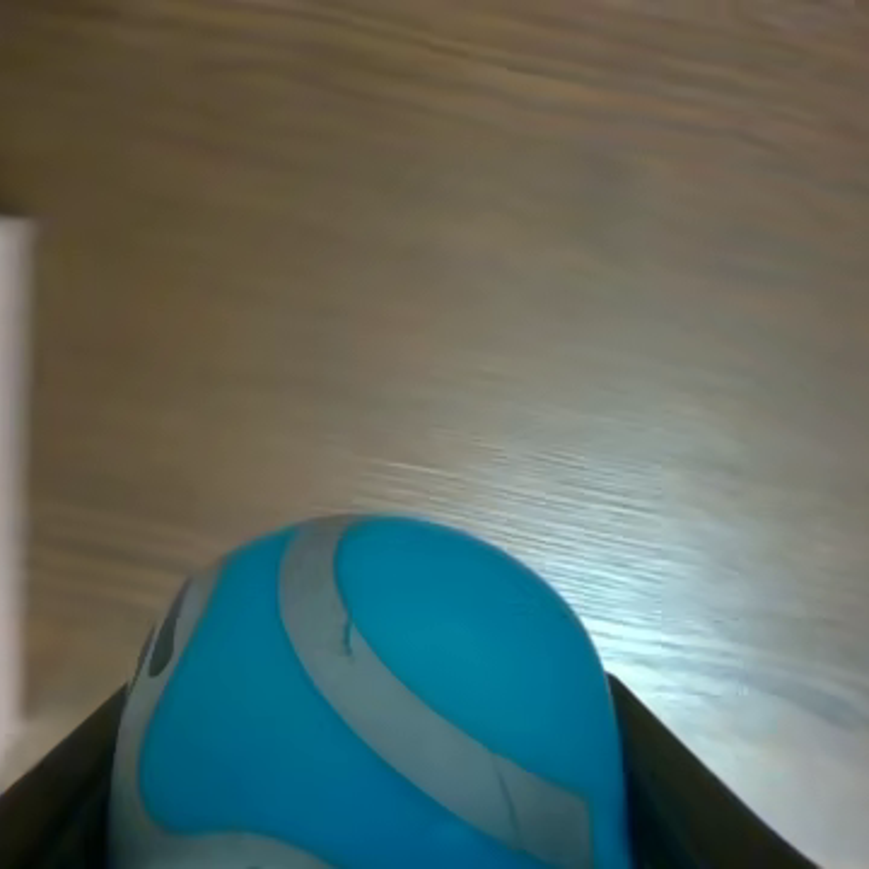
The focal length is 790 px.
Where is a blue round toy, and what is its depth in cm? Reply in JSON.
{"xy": [370, 713], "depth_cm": 7.1}
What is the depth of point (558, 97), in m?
0.196
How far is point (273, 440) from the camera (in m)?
0.236
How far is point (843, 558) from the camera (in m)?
0.247
